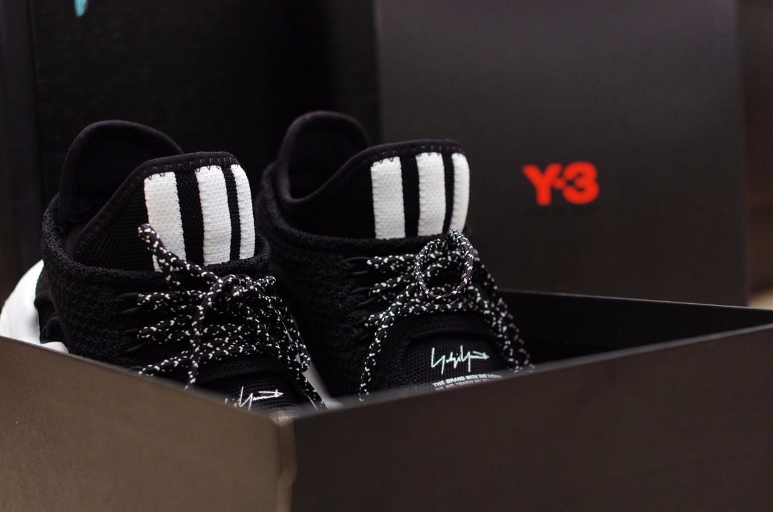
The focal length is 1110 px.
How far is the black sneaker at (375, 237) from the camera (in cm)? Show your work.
Edges: (332, 112), (417, 385)
True span across the line of sight ≈ 14.3 cm
Apparent span = √((417 - 332)² + (385 - 112)²) = 286 px
Distance = focal length · true span / apparent span = 1110 · 14.3 / 286 = 55.5 cm
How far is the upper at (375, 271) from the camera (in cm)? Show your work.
Edges: (326, 111), (413, 386)
True span across the line of sight ≈ 14.4 cm
Apparent span = √((413 - 326)² + (386 - 111)²) = 288 px
Distance = focal length · true span / apparent span = 1110 · 14.4 / 288 = 55.5 cm
